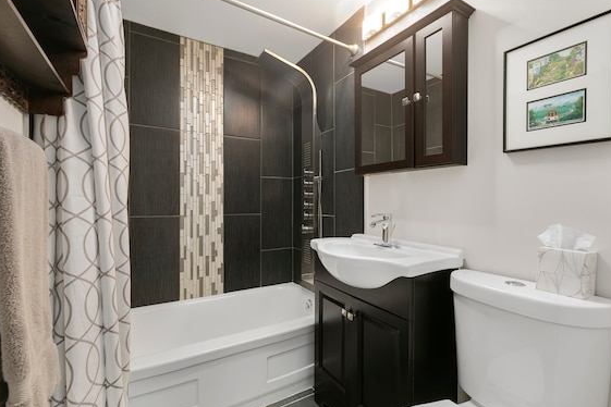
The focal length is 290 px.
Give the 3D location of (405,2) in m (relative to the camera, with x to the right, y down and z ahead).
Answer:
(0.53, -1.06, 1.52)

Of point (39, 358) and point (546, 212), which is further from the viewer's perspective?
point (546, 212)

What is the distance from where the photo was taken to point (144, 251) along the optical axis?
2075mm

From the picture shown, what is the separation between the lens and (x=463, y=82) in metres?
1.23

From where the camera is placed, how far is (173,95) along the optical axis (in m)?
2.17

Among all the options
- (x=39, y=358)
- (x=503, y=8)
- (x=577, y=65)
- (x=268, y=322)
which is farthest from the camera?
(x=268, y=322)

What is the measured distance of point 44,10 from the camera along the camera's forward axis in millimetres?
798

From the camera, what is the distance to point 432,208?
140 centimetres

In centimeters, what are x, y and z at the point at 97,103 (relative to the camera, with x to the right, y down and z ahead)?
(-77, -37, 108)

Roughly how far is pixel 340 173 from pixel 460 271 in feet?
3.54

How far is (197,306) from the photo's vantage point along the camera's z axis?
2219 millimetres

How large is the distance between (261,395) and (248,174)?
1.61m

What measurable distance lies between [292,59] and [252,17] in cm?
60

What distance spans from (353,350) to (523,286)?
2.56ft

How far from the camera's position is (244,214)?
2.47 m

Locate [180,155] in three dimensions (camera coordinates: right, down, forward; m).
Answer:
(-0.94, -0.37, 2.19)

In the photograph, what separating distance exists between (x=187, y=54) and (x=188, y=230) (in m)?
1.33

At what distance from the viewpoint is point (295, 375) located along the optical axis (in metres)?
1.73

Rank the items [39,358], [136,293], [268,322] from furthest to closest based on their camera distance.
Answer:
[268,322] > [136,293] > [39,358]

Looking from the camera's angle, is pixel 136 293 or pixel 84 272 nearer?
pixel 84 272

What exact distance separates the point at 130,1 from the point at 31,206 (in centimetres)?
177

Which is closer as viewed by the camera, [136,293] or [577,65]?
[577,65]

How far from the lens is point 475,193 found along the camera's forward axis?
47.7 inches
